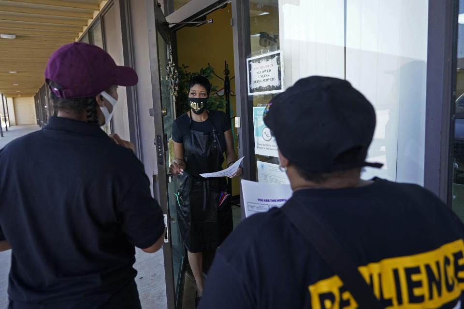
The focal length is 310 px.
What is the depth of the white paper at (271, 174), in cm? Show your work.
Opposite edges: (257, 173), (287, 176)
Actual span ~ 21.1 cm
Span in the image = sqrt((287 - 257)**2 + (176 - 173)**2) = 30 px
Depth = focal length * actual span / span in the image = 310 * 21.1 / 30 = 218.0 cm
